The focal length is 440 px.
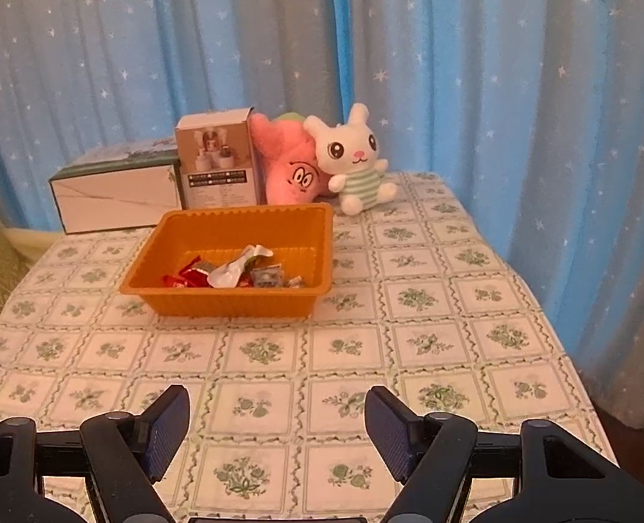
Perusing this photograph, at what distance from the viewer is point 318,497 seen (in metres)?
0.365

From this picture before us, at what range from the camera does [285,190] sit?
0.808 metres

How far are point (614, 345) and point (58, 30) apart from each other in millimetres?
1892

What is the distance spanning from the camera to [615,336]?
1.168m

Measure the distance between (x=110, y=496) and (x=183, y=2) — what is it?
115.3cm

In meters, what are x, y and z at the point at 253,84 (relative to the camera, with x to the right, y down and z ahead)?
(-0.157, -0.427, 1.018)

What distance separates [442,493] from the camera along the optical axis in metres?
0.064

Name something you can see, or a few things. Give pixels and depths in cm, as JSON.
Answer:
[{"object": "orange tray", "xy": [170, 301], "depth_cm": 56.9}, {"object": "table", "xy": [279, 353], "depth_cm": 53.1}, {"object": "white rabbit plush", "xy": [354, 163], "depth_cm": 78.4}, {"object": "flat white box", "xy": [116, 196], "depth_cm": 80.1}, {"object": "pink plush", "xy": [291, 169], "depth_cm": 81.7}, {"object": "small upright box", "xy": [218, 166], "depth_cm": 80.4}]

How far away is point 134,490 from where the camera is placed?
6.1cm

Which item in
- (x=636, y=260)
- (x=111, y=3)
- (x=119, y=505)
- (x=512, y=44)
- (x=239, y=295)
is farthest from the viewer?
(x=636, y=260)

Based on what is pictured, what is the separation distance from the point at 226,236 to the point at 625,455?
135.5 cm

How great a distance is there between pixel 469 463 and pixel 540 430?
0.060 ft

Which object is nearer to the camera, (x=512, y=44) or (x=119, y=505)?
(x=119, y=505)

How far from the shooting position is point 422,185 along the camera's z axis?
3.026ft

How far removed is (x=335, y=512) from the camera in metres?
0.350

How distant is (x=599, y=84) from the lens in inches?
31.29

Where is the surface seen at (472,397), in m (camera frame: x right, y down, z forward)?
(0.165, 0.144, 0.454)
